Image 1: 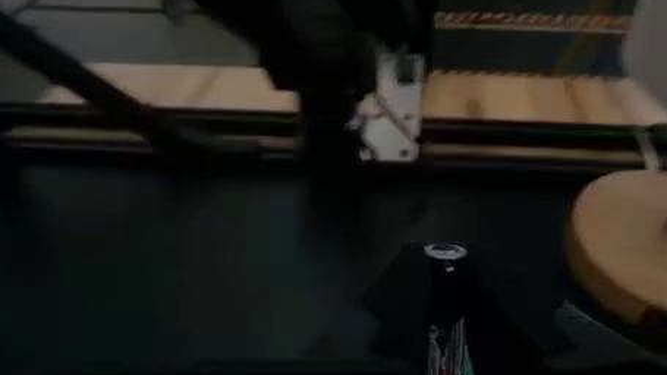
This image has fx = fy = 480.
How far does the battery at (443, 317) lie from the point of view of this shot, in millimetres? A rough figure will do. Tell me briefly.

About 95 millimetres from the camera.

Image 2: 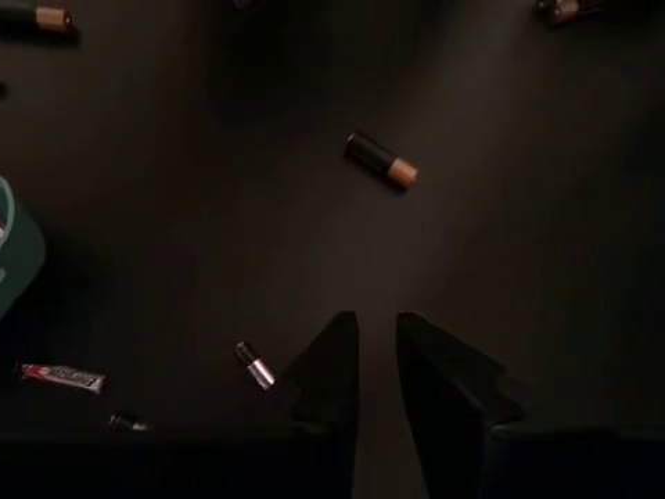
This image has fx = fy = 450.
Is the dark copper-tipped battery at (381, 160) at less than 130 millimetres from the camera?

no

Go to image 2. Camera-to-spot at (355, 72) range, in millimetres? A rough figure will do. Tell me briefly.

About 320 millimetres.

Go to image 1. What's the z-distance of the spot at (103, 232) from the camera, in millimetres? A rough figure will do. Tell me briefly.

Close to 437 millimetres.

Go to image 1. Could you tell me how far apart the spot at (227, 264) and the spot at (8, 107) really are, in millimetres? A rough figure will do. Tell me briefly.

roughly 319 millimetres

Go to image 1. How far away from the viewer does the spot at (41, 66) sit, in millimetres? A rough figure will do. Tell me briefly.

Approximately 427 millimetres.

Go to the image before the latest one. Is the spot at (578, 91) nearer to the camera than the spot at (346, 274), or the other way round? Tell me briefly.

Looks like the spot at (346, 274).

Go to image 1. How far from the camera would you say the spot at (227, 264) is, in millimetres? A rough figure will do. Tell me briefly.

Looks like 399 millimetres.

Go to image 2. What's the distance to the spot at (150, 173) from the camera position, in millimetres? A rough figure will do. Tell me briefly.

The camera is 277 millimetres from the spot at (150, 173).

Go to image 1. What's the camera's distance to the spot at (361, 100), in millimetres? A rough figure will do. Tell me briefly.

Roughly 486 millimetres.

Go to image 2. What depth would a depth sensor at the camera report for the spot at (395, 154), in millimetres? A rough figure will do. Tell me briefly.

It's 305 millimetres away.

